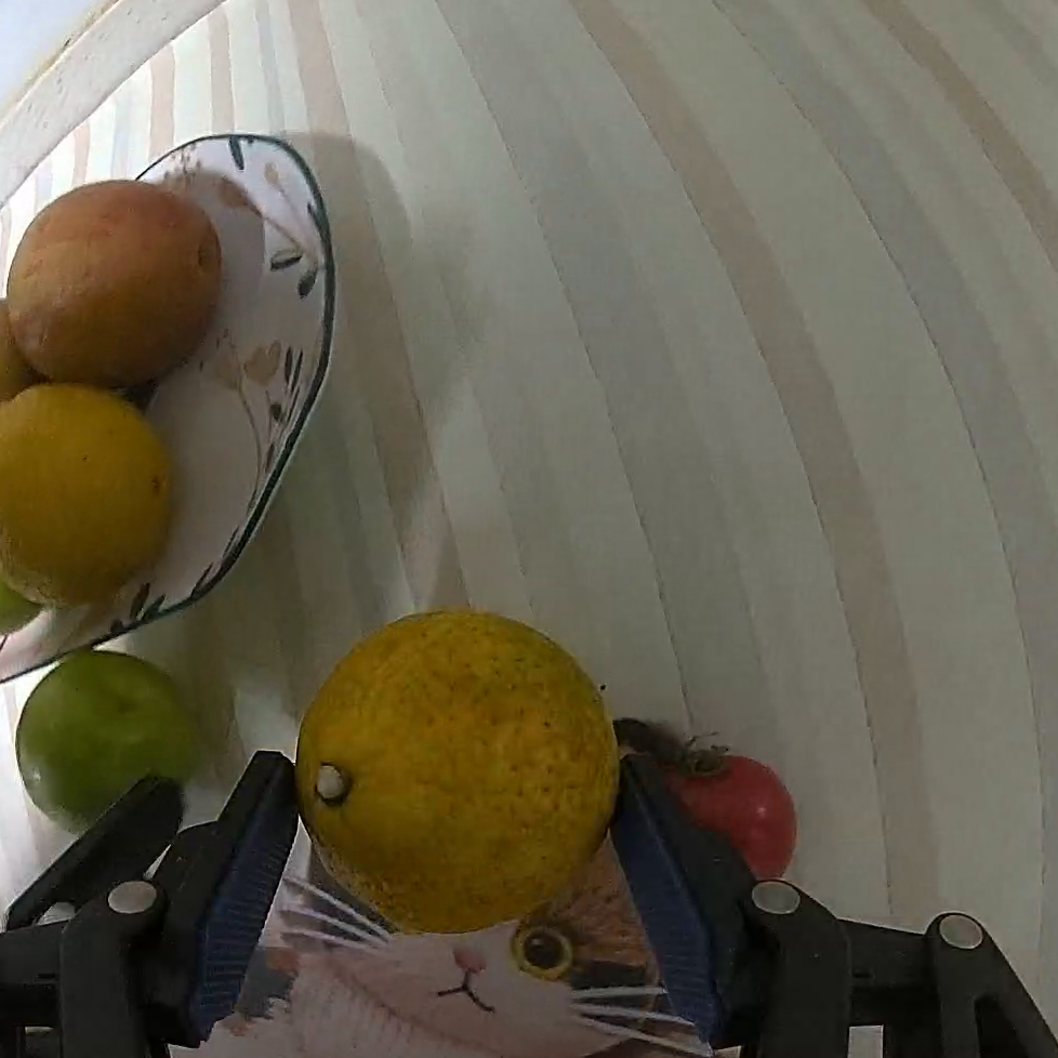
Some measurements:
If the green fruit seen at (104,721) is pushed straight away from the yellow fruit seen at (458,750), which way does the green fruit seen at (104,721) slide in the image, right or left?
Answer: Left.
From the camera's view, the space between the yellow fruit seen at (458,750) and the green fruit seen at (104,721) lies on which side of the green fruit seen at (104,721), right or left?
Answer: Right.
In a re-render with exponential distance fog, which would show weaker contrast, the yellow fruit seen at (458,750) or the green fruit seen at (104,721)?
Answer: The green fruit.
